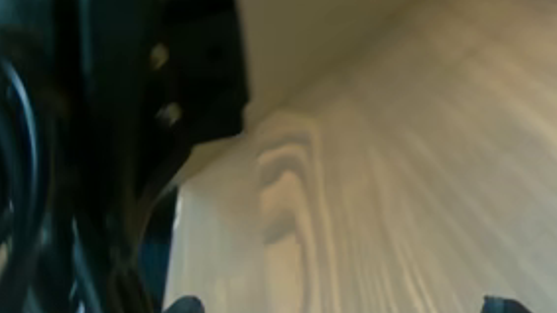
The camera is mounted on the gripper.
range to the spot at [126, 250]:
16.5cm
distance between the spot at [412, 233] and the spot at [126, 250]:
37.8cm
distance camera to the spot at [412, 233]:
51.1cm
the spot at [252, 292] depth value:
61.9cm
